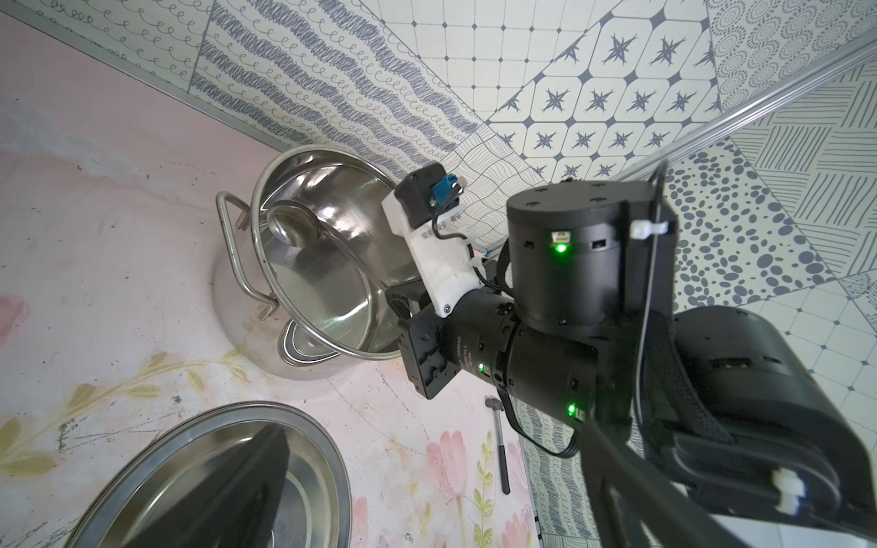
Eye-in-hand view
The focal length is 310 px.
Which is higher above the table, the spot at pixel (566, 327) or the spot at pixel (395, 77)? It's the spot at pixel (566, 327).
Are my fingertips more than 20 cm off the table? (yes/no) yes
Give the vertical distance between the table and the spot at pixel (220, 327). Its height is 0.0 cm.
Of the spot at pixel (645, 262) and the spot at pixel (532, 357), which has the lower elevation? It's the spot at pixel (532, 357).
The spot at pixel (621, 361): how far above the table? It's 39.9 cm up.
